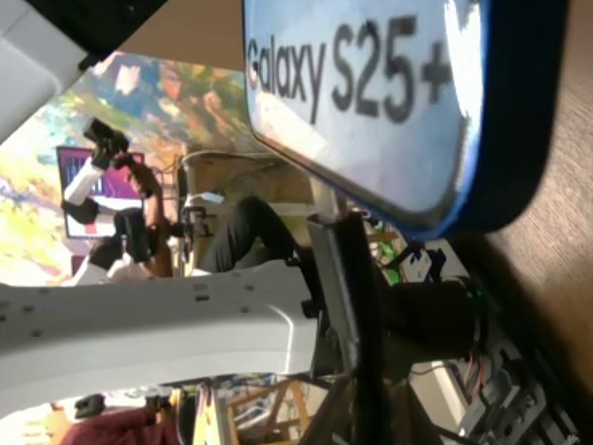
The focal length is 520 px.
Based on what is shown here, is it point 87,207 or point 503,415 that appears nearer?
point 503,415

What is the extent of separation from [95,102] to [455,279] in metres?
2.372

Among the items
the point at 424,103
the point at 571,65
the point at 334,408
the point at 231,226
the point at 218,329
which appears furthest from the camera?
the point at 231,226

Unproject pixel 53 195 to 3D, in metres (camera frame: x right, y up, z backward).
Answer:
(-1.123, 0.127, -2.650)

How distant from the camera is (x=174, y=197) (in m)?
2.420

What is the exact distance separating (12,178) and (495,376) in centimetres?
266.1

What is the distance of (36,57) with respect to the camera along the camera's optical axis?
0.706 feet

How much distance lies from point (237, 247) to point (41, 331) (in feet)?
4.793

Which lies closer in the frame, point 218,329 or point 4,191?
point 218,329

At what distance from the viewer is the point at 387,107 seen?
0.153 ft

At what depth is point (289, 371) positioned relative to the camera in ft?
1.119

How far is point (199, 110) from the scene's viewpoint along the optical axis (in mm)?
2559

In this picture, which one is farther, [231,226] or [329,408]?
[231,226]

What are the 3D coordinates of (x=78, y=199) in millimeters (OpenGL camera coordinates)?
(-737, 81, -1922)

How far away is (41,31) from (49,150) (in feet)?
8.392

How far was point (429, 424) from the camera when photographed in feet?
0.236

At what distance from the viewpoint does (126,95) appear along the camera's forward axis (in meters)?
2.485

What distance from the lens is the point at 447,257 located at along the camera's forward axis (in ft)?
1.444

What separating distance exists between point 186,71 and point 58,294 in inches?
90.60

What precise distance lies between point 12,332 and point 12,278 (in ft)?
9.290

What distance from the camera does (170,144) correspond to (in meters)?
2.614

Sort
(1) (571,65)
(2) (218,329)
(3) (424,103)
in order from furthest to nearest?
(1) (571,65), (2) (218,329), (3) (424,103)

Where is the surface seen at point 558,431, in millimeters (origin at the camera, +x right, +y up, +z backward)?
(171, -137, -322)
